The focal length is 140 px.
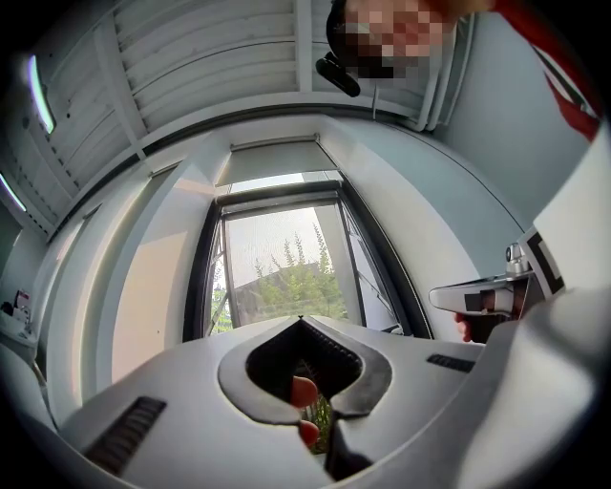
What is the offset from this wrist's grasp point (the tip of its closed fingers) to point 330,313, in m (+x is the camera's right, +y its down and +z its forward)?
(0.128, 0.304, 0.592)

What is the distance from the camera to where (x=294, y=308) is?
0.699m

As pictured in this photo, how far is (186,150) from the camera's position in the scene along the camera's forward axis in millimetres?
904

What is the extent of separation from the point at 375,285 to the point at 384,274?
0.435 feet

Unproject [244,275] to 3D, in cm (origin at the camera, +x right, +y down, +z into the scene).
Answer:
(-31.5, 16.2, 72.2)

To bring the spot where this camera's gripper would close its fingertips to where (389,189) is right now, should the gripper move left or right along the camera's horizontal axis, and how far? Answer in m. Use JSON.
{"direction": "right", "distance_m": 0.297}

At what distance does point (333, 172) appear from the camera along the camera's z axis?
80.1cm

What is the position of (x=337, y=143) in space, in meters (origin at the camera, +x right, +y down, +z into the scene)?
(0.207, -0.638, 0.788)

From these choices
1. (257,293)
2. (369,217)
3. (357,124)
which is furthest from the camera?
(357,124)

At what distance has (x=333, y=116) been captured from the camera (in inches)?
43.68

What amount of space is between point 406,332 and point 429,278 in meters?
0.184

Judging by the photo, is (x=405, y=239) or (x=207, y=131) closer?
(x=405, y=239)

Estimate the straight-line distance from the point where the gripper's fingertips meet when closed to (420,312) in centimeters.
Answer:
45.2

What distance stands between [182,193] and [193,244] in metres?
0.197

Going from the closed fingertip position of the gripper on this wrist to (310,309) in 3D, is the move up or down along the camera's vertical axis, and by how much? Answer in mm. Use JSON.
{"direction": "down", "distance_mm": 280}

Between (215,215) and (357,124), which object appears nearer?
(215,215)

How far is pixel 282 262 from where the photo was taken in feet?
2.477

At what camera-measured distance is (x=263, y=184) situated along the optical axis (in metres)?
0.747

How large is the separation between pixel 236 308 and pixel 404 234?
815mm

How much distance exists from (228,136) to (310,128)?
2.247ft

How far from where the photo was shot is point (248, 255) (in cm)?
74.6

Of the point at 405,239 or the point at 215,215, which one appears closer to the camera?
the point at 405,239

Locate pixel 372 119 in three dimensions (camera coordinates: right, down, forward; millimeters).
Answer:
(696, -1278, 1115)

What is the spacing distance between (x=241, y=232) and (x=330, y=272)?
54.1cm

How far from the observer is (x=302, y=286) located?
73.2 cm

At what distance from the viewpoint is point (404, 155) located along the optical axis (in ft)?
1.678

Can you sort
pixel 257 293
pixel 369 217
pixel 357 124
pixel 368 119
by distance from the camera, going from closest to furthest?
pixel 369 217
pixel 257 293
pixel 357 124
pixel 368 119
